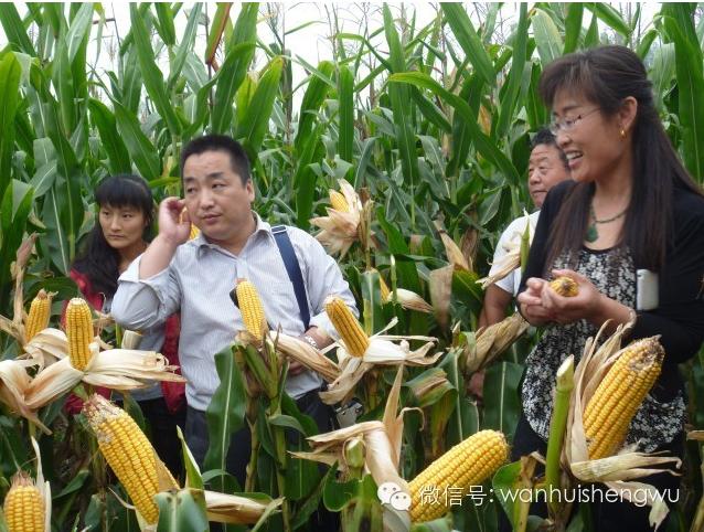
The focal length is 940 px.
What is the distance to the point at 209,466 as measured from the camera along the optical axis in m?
2.41

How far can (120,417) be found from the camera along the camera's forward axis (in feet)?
6.26

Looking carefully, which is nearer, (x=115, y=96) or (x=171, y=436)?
(x=171, y=436)

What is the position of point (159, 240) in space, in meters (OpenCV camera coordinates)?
(-0.58, -0.08, 2.80)

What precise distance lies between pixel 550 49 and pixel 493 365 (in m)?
1.67

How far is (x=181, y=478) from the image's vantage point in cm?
333

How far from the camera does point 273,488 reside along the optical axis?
2.57m

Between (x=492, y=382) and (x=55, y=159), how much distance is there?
6.24ft

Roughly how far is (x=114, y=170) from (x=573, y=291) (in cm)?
242

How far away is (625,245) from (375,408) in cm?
79

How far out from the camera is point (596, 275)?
2252 mm

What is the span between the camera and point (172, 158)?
13.3 feet

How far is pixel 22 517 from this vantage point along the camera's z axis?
179 centimetres

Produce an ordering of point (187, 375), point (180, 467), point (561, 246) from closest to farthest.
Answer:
point (561, 246)
point (187, 375)
point (180, 467)

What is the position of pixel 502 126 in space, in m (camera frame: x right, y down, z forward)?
(0.60, -0.56, 3.75)

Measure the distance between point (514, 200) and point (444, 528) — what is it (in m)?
2.09

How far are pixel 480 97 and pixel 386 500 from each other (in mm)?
2434

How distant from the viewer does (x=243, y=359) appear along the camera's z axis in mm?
2350

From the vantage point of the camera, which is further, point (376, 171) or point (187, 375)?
point (376, 171)

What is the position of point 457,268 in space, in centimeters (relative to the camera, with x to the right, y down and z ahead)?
(37, 1, 329)

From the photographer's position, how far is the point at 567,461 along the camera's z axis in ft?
6.10

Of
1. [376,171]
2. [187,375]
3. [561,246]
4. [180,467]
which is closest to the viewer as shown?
[561,246]
